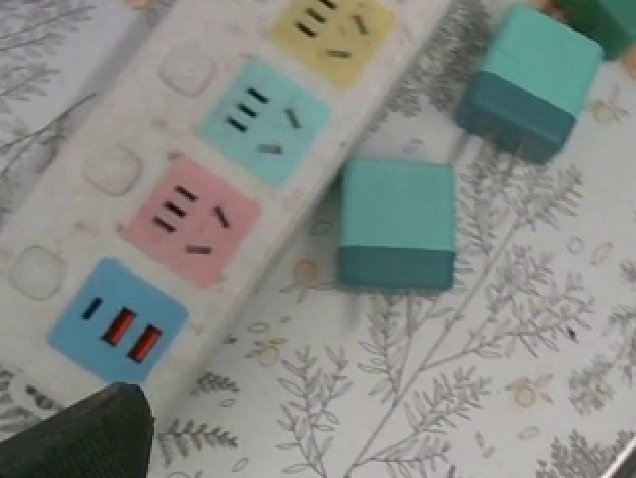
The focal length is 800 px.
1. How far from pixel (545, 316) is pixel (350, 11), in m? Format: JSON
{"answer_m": 0.135}
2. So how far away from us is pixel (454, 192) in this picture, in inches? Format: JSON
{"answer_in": 11.2}
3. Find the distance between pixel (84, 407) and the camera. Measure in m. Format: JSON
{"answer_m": 0.129}
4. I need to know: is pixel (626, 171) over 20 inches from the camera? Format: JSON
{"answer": false}
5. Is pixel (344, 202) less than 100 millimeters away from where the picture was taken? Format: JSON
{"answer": false}
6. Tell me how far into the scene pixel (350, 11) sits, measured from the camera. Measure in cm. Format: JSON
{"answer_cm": 28.6}
